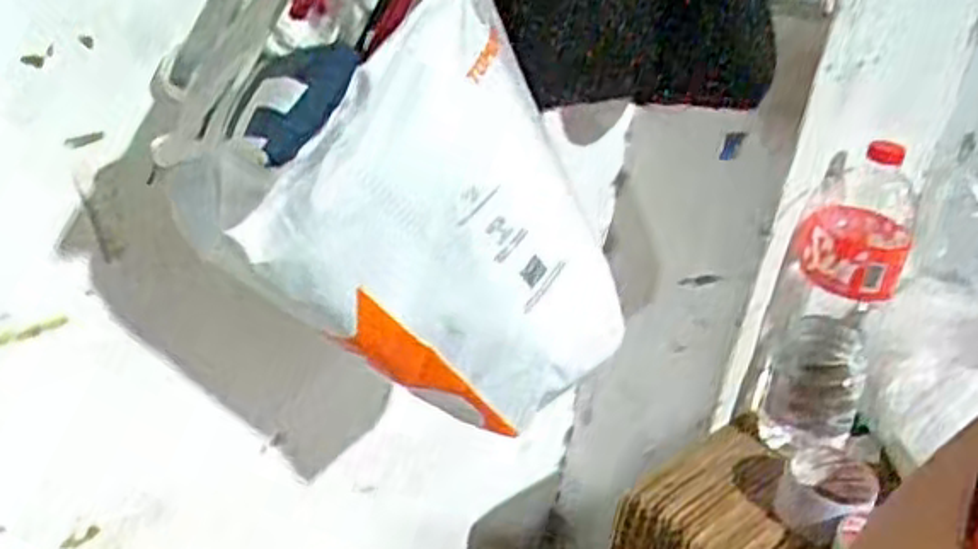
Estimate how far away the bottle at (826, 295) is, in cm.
95.6
